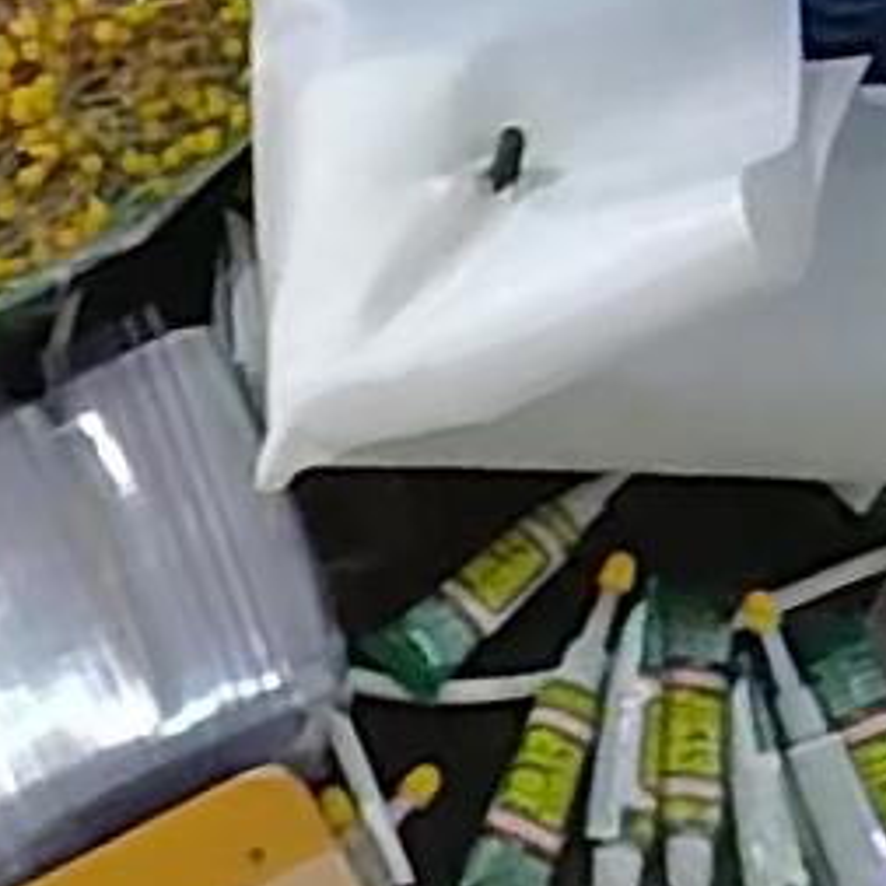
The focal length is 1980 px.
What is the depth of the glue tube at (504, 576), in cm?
43.5
